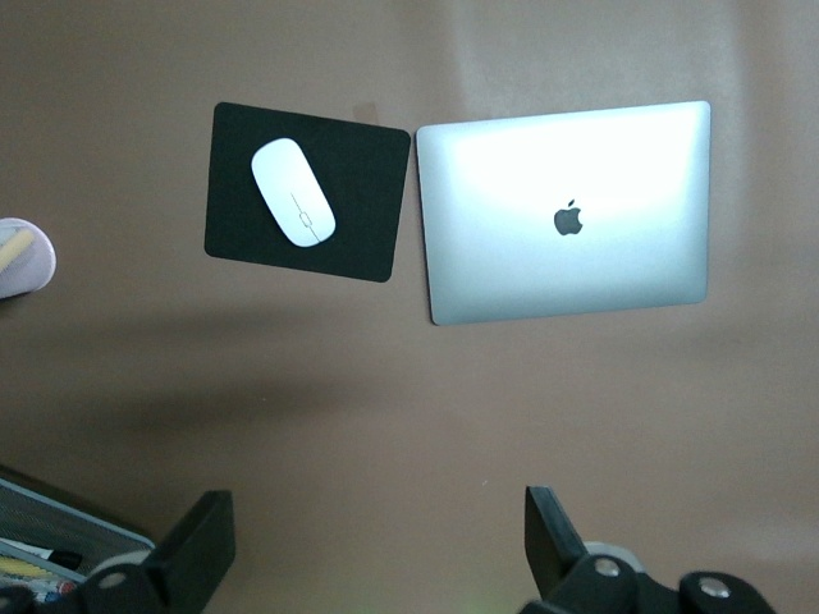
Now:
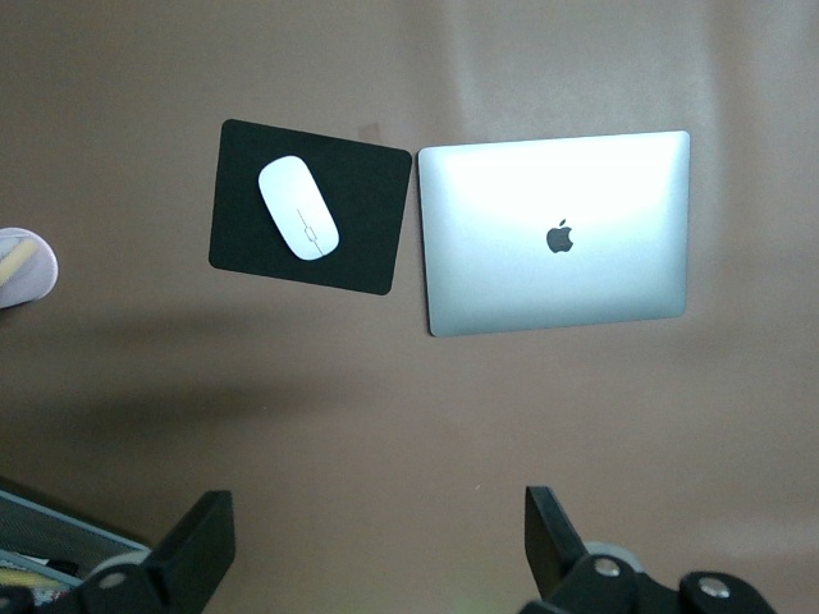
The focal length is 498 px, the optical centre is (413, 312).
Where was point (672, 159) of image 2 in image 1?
[691, 132]
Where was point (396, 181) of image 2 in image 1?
[393, 162]
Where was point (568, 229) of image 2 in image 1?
[577, 210]
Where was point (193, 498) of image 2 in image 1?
[195, 490]
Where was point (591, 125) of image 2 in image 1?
[602, 98]
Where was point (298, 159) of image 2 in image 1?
[292, 141]
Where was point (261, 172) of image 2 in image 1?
[254, 155]
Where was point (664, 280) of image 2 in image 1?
[683, 263]
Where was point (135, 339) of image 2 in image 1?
[133, 330]
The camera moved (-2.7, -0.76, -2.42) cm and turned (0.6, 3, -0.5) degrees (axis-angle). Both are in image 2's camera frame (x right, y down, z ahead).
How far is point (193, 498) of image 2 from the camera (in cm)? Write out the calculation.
Same point in image 1: (195, 490)
Lens distortion: small
With the camera's turn undone = (195, 490) rotated by (-0.6, -3, 0.5) degrees = (161, 498)
Disparity in x = 161 - 193 = -32 px
Pixels from centre = 161 - 413 = -252 px
Depth = (focal length * move right - pixels from centre * move ahead) / disparity = (498 * (-2.7) - (-252) * (-2.42)) / (-32) = (-1344.6 - 609.84) / (-32) = -1954.44 / (-32) = 61.1 cm
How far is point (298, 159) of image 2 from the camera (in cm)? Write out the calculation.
Same point in image 1: (292, 141)
Lens distortion: small
With the camera's turn undone = (292, 141) rotated by (-0.6, -3, 0.5) degrees = (266, 143)
Disparity in x = 266 - 298 = -32 px
Pixels from centre = 266 - 413 = -147 px
Depth = (focal length * move right - pixels from centre * move ahead) / disparity = (498 * (-2.7) - (-147) * (-2.42)) / (-32) = (-1344.6 - 355.74) / (-32) = -1700.34 / (-32) = 53.1 cm
